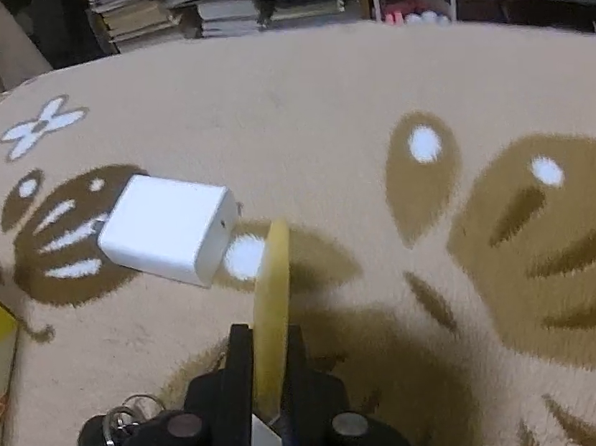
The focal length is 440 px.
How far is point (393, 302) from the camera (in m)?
0.198
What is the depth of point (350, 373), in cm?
18.3
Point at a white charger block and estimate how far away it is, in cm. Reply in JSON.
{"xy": [170, 229], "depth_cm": 22.6}
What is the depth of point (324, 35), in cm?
37.3
